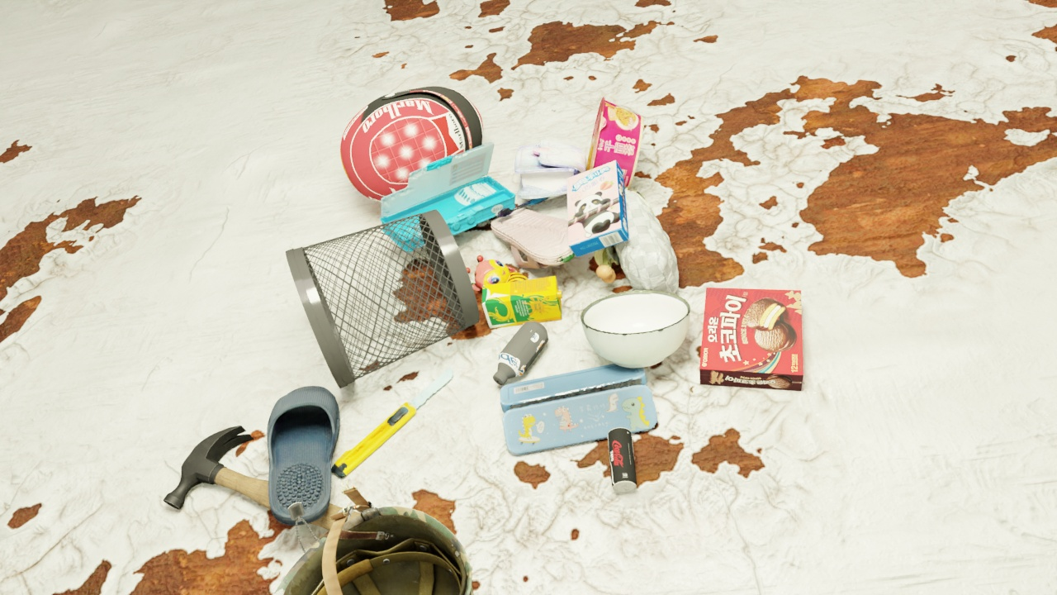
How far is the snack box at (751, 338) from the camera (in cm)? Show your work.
Edge pixels: (700, 344), (803, 344)
True size ≈ 14.5 cm
Apparent size = 803 - 700 = 103 px
Focal length ≈ 760 px
Distance = focal length · true size / apparent size = 760 · 14.5 / 103 = 107.0 cm
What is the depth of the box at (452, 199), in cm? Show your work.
Edge pixels: (384, 231), (502, 185)
True size ≈ 21.5 cm
Apparent size = √((502 - 384)² + (231 - 185)²) = 127 px
Distance = focal length · true size / apparent size = 760 · 21.5 / 127 = 128.7 cm
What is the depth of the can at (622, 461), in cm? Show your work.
Edge pixels: (618, 427), (625, 493)
True size ≈ 8.5 cm
Apparent size = √((625 - 618)² + (493 - 427)²) = 66 px
Distance = focal length · true size / apparent size = 760 · 8.5 / 66 = 97.9 cm
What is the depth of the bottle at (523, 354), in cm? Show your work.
Edge pixels: (543, 325), (496, 383)
True size ≈ 11.0 cm
Apparent size = √((543 - 496)² + (383 - 325)²) = 75 px
Distance = focal length · true size / apparent size = 760 · 11.0 / 75 = 111.5 cm
